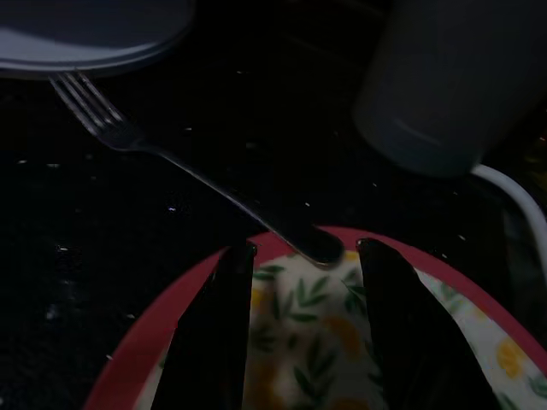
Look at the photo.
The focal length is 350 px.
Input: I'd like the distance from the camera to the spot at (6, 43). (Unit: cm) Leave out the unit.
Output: 19.8
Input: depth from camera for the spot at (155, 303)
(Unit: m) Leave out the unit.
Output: 0.140
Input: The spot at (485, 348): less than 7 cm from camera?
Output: nope
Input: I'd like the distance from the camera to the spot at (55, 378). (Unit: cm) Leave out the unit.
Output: 12.5
